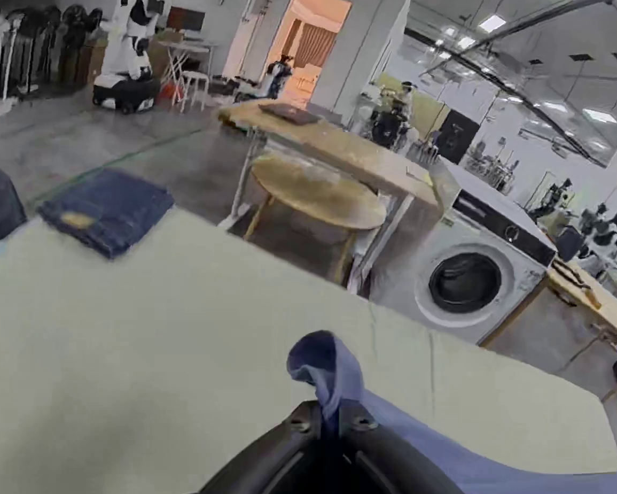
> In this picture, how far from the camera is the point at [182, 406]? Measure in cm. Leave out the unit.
38.6
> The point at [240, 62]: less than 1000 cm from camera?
yes
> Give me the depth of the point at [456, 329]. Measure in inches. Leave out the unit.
53.8
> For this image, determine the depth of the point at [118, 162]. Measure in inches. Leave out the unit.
75.1
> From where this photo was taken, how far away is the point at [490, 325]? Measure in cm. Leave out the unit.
132.9
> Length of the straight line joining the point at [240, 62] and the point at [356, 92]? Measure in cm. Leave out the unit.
228.8
